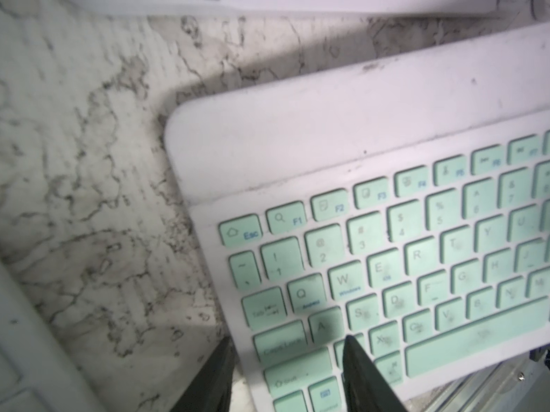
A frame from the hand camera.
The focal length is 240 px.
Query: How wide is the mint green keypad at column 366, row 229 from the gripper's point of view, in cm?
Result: Approx. 1.4 cm.
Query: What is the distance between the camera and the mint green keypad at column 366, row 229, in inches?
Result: Approx. 3.3 in.
